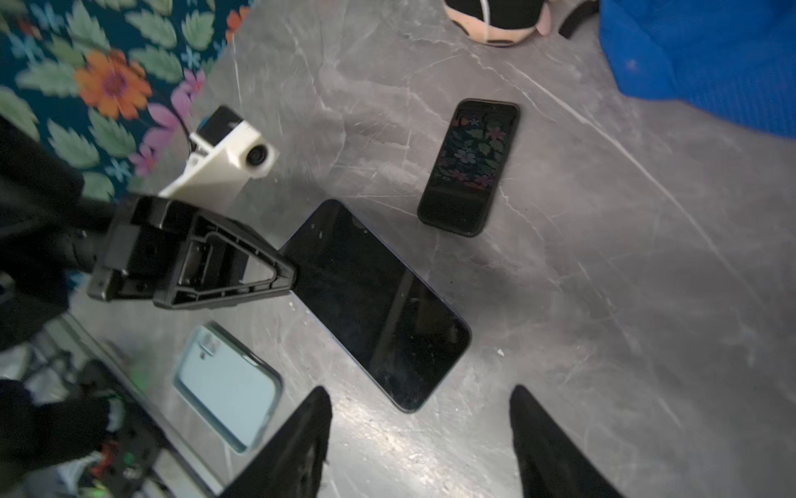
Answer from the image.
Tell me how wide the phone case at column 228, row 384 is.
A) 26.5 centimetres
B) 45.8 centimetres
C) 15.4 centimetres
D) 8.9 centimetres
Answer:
D
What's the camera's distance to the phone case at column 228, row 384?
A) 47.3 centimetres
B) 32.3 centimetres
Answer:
B
